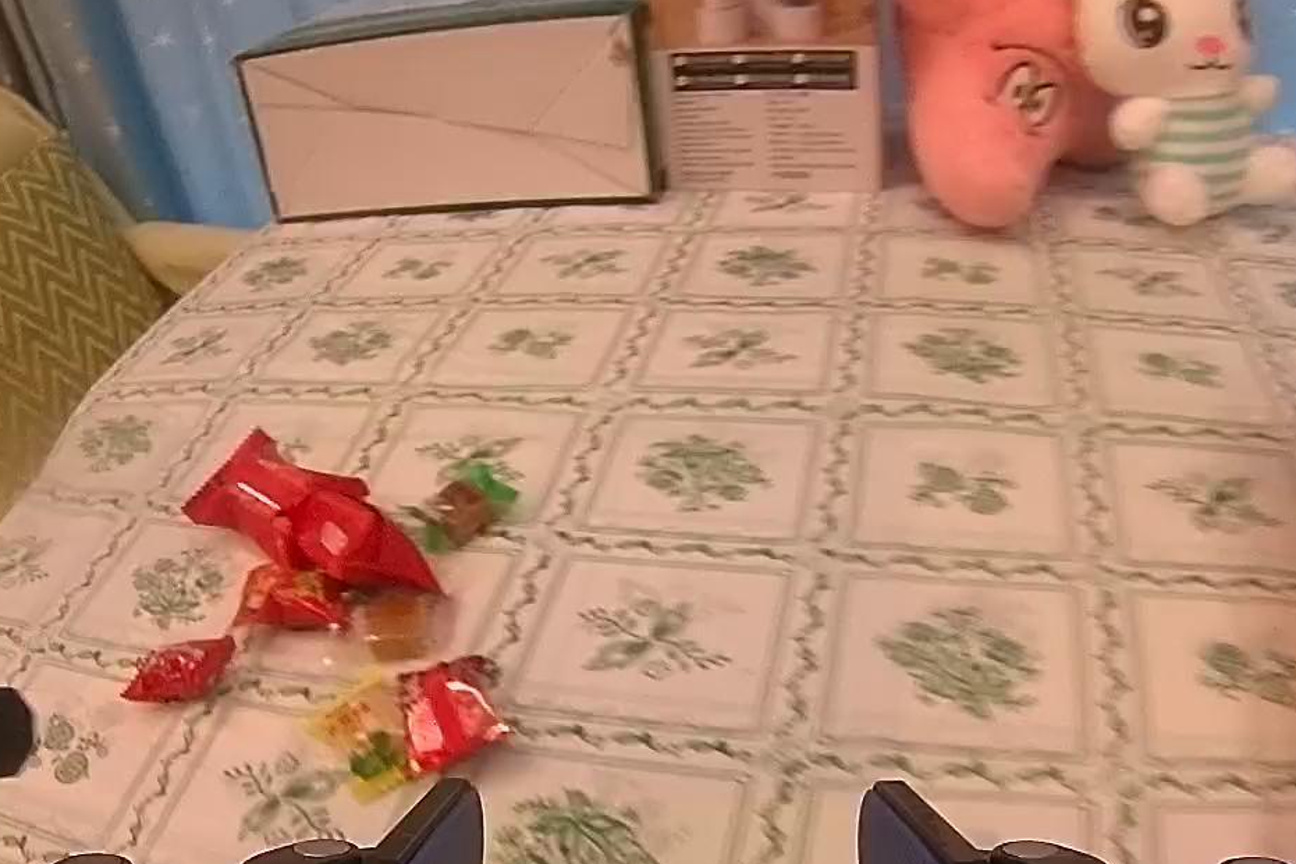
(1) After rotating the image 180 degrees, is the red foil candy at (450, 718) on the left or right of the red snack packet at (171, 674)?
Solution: left
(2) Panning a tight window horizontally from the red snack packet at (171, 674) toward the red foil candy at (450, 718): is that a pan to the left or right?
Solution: right
